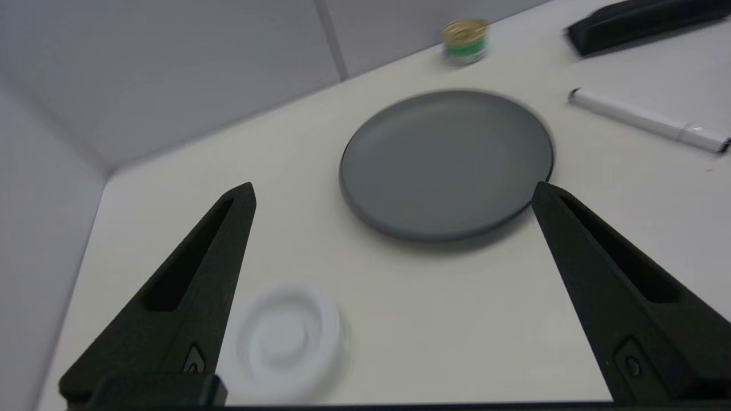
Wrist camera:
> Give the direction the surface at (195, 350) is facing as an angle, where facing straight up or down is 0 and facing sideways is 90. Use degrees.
79
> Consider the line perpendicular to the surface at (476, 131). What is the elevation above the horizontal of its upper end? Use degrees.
85
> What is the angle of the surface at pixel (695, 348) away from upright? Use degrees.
69
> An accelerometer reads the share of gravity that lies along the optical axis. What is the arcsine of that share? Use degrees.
47
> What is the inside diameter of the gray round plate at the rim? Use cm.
20.6
